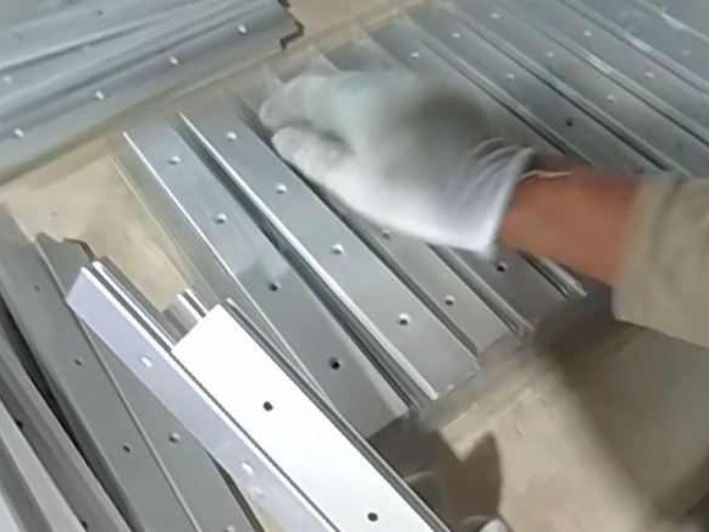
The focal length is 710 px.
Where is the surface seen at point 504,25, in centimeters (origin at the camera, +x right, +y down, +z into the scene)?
(11.3, -18.2, 53.3)

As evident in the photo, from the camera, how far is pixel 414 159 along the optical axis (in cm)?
34.0

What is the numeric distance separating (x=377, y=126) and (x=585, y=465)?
0.683ft

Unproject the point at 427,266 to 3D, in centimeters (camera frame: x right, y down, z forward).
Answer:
(4.3, 0.0, 41.1)

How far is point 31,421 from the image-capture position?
0.337 m

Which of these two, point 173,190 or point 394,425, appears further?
point 173,190

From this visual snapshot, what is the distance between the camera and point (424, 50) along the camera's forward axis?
0.520m

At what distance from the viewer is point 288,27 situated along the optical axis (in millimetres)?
554

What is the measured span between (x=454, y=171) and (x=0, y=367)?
24.0 centimetres

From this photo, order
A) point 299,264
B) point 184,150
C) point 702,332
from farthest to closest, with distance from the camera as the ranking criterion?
point 184,150 → point 299,264 → point 702,332

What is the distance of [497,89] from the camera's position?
1.616 feet

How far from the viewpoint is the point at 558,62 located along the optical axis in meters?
0.507

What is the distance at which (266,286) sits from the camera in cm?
39.3

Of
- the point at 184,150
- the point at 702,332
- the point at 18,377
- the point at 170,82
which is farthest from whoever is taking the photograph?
the point at 170,82

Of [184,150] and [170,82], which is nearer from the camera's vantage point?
[184,150]

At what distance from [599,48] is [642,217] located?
25.0cm

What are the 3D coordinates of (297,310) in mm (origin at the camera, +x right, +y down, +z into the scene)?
(-31, 24, 383)

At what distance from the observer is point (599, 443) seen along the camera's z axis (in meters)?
0.381

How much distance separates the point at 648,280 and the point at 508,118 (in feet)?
0.638

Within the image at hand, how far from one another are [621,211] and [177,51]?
34.7 cm

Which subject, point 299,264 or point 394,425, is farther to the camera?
point 299,264

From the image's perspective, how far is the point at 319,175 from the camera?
0.373m

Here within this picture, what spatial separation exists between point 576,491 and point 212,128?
306 mm
